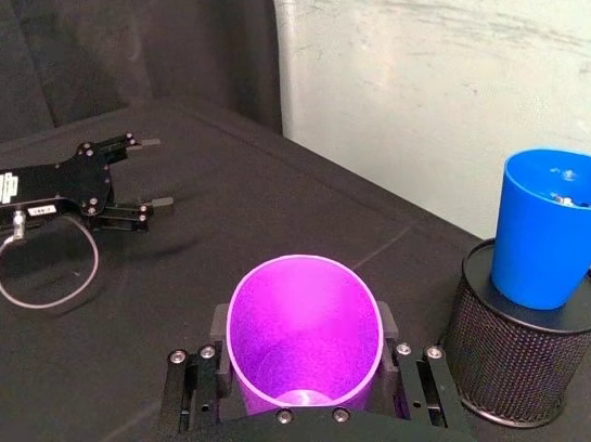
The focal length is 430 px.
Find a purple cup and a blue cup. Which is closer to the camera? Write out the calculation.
Purple cup: pixel (306, 339), depth ≈ 17.3 cm
Blue cup: pixel (564, 251), depth ≈ 22.0 cm
Compare the depths: 17.3 < 22.0
Closer to the camera: purple cup
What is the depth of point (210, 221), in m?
0.50
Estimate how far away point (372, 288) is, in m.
0.40
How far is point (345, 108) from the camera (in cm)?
93.8
